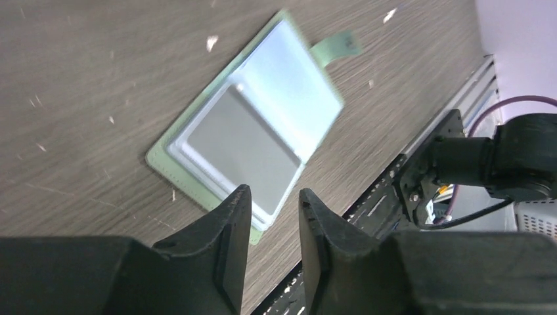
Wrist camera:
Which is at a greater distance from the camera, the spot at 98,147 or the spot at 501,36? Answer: The spot at 501,36.
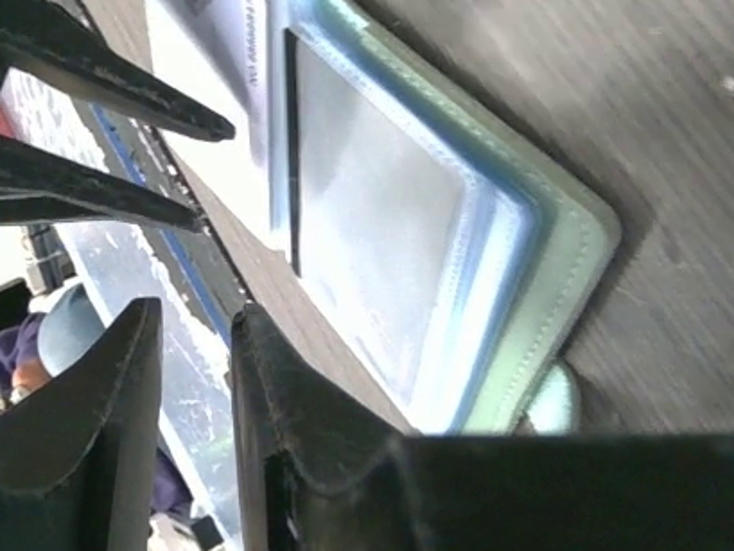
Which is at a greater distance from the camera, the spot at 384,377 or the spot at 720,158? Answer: The spot at 384,377.
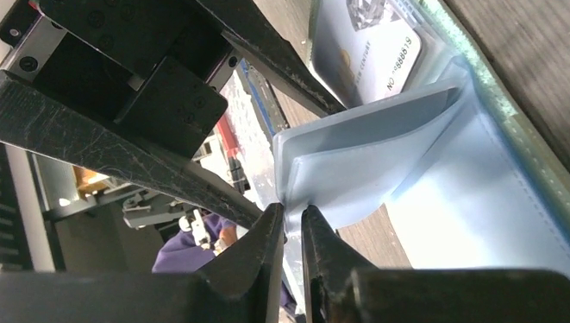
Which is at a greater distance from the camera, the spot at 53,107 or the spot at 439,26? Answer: The spot at 53,107.
